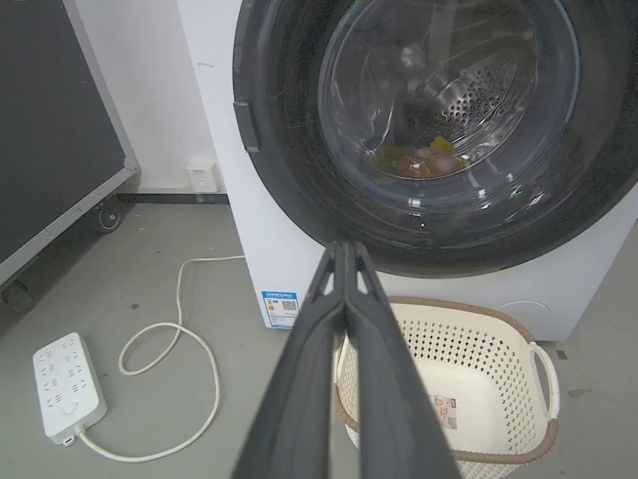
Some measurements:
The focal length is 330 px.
Prompt: Is the white power strip too wide for fingers limited to a 45 millimeters opening? Answer yes or no.
Response: yes

Prompt: To get to the white power strip, must the cream perforated basket at [474, 348] move right or left in the picture?
Response: left

Prompt: Horizontal position check: is the white power strip right or left of the white washing machine at [444, 130] in the image?
Response: left

Prompt: Which way does the cream perforated basket at [474, 348] have to go in the picture to reach the white washing machine at [444, 130]? Up or down?
Response: up

Prompt: In this photo, would you say the white power strip is down or up from the white washing machine at [444, 130]?
Response: down

